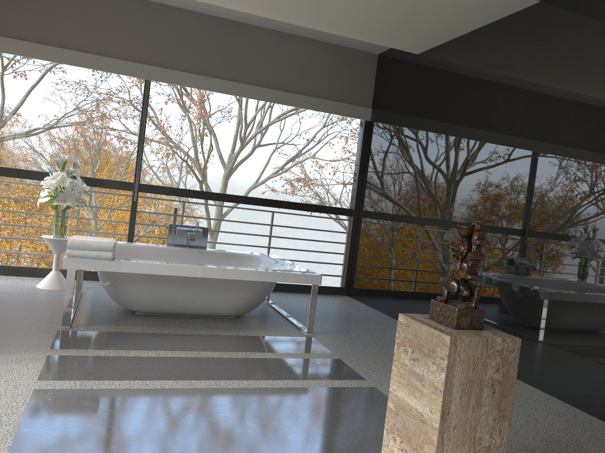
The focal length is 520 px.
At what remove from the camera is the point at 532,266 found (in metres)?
3.73

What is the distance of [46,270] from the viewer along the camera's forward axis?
17.6 feet

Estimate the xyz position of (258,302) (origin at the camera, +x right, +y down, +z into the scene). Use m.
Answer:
(-0.38, 0.71, 4.56)

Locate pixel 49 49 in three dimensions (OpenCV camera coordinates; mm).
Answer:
(-2512, -1704, 5199)

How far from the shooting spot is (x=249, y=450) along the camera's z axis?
221cm

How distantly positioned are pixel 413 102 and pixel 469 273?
3.97 m

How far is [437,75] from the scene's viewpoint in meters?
5.13

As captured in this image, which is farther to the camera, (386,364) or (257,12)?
(257,12)

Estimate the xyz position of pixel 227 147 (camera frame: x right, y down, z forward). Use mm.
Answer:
(-1093, -1077, 7660)

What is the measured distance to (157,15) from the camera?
5525mm

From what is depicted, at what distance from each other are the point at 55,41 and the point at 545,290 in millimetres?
4982

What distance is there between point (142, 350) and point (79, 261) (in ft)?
2.71

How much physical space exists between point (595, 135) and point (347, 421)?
2.37 meters

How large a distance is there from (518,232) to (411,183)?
1.63 metres

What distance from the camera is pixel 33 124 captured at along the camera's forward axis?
22.9 feet

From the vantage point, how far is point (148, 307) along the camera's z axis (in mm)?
4231

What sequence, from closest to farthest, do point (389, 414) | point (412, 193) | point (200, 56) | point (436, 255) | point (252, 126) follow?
point (389, 414), point (436, 255), point (412, 193), point (200, 56), point (252, 126)

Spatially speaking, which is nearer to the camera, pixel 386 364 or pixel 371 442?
pixel 371 442

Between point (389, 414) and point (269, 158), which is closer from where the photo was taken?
point (389, 414)

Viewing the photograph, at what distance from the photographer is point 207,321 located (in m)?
4.38

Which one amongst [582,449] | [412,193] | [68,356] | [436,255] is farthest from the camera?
[412,193]

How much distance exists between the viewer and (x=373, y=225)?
6.07 meters

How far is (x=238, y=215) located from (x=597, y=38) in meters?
5.19
